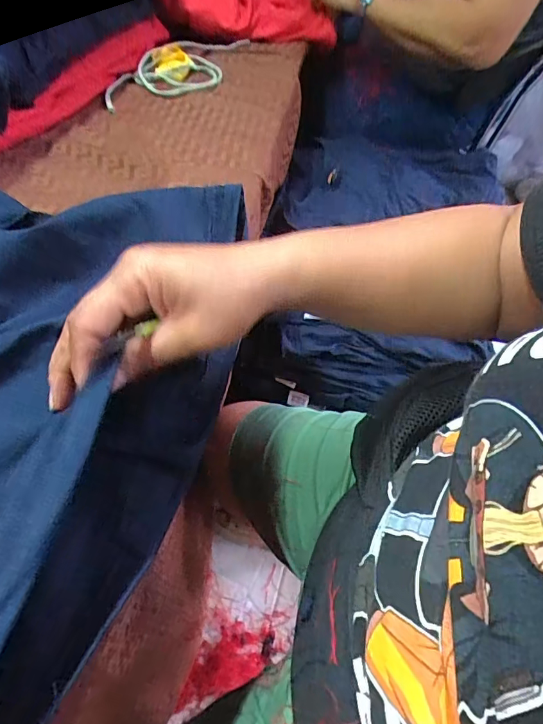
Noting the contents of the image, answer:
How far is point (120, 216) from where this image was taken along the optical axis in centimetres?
36.8

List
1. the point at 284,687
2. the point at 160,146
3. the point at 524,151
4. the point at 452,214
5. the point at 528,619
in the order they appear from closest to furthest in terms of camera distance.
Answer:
the point at 528,619
the point at 452,214
the point at 284,687
the point at 160,146
the point at 524,151

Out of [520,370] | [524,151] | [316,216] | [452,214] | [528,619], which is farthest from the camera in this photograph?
[524,151]

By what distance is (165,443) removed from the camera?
29.7 centimetres

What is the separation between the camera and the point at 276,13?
2.432 feet

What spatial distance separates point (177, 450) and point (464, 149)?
0.977 m

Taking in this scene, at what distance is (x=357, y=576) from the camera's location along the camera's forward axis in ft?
0.900

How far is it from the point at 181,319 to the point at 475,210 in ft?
0.714

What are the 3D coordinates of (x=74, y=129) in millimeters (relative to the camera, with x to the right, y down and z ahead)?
(-233, -275, 527)

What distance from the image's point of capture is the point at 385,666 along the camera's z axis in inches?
8.26

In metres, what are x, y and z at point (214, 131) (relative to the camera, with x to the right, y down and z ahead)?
(-0.071, -0.286, 0.554)

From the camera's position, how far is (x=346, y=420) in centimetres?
49.3

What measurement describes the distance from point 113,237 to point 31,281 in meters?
0.072

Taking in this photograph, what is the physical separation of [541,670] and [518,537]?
4.0 cm

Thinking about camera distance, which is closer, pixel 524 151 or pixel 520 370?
pixel 520 370

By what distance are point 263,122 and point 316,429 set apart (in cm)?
40.2

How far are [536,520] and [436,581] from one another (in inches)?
2.84

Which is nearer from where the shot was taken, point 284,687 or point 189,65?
point 284,687

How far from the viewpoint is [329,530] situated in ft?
1.129

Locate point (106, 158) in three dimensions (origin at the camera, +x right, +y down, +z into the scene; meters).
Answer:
(-0.182, -0.225, 0.494)

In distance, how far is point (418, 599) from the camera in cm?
21.1

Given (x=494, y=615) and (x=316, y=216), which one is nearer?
(x=494, y=615)

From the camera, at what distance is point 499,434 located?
0.610 feet
